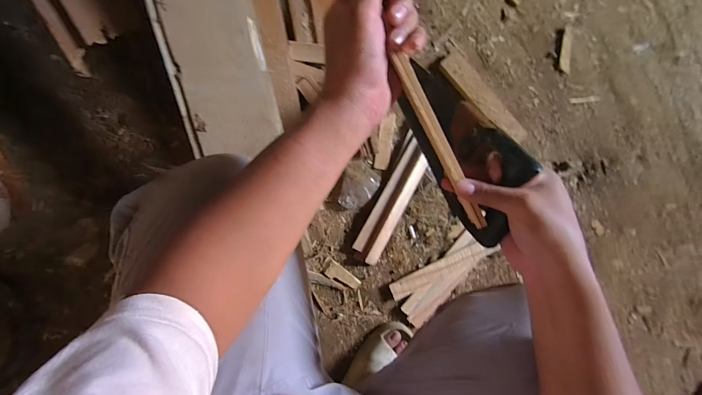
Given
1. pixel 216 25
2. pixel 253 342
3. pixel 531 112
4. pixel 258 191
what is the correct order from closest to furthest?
pixel 258 191 < pixel 253 342 < pixel 216 25 < pixel 531 112

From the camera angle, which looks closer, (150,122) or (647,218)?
(150,122)

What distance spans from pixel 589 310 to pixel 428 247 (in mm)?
431

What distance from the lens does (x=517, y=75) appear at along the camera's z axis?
0.74 metres

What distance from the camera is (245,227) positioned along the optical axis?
0.27 meters

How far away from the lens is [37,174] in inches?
25.53

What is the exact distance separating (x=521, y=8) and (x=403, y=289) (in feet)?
2.27

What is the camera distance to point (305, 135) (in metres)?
0.29

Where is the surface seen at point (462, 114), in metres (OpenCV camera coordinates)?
(0.141, -0.104, 0.404)

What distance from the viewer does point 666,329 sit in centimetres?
80.5

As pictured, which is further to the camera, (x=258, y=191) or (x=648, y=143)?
(x=648, y=143)

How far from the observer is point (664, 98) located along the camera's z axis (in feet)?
2.49

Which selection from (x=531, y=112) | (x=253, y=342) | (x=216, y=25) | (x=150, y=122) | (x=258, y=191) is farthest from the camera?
(x=531, y=112)

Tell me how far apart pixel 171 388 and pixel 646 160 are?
102.0 cm

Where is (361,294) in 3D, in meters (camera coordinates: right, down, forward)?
(0.024, 0.215, 0.711)

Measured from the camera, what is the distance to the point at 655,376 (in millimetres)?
800

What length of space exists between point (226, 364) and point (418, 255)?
0.49 metres

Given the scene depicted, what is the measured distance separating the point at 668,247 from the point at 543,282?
76.0 cm

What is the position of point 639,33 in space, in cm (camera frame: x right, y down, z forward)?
(67.2, -38.1, 74.2)

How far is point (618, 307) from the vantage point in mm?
802

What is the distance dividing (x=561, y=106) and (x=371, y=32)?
68.2 centimetres

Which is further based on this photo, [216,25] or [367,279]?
[367,279]

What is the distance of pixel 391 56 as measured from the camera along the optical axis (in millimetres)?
290
